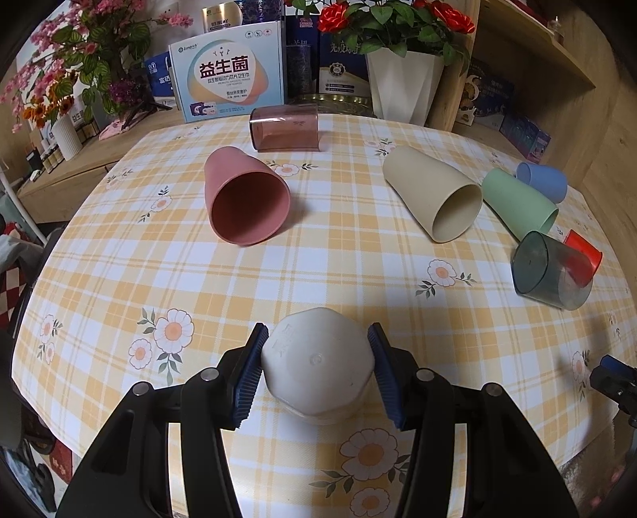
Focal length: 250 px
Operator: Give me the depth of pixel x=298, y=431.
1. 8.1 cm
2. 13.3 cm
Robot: 2
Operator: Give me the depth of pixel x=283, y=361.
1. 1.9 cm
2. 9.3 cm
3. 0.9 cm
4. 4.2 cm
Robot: 2
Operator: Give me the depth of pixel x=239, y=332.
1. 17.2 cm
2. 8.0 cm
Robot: 1
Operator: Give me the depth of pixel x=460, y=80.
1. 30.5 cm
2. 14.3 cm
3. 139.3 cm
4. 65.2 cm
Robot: 1
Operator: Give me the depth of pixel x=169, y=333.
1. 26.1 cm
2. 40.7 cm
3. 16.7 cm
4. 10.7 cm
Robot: 3
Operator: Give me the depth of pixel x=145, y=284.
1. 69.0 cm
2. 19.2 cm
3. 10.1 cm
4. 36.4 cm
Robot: 2
